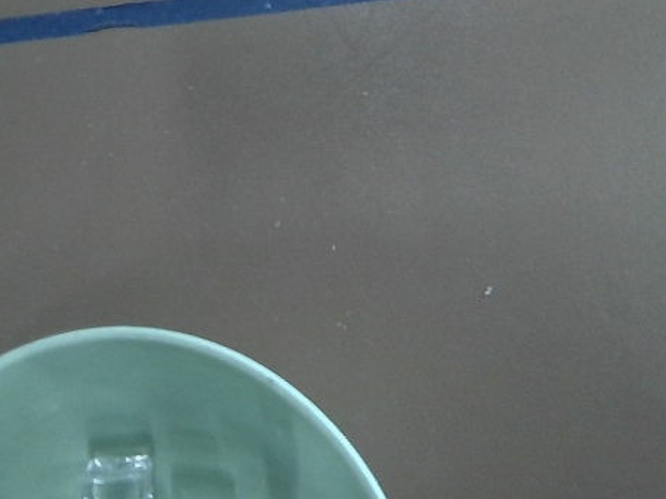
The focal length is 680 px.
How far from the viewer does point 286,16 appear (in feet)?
0.746

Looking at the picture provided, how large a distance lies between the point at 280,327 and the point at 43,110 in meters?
0.113

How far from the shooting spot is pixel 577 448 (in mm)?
194

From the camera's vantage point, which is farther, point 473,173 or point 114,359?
point 473,173

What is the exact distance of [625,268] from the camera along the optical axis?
0.663 ft

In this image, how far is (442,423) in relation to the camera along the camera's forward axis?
0.198m

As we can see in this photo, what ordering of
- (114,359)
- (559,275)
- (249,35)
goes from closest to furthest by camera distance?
(114,359)
(559,275)
(249,35)

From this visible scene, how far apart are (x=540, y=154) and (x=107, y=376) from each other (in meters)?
0.143

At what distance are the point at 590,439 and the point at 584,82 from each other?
0.107 meters

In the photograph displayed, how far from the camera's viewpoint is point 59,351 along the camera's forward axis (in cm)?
17.6

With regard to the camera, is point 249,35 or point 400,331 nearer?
point 400,331

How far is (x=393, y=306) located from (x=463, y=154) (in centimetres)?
5.3

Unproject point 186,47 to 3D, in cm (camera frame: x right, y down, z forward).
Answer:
(-5.0, -6.9, 22.9)

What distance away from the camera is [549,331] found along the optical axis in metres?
0.200

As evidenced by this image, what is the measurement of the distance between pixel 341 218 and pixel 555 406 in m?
0.083

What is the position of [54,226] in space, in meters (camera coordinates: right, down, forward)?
(-0.092, -0.008, 0.221)

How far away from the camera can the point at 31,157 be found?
22.6 centimetres

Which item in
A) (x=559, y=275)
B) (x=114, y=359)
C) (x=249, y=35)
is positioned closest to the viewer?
(x=114, y=359)

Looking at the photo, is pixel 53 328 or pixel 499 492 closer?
pixel 499 492

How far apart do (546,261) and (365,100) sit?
7.6 cm

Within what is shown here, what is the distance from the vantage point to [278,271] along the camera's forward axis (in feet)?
0.692

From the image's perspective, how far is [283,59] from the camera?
224mm

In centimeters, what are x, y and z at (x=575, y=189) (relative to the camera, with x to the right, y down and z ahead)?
(7.3, -1.8, 20.8)
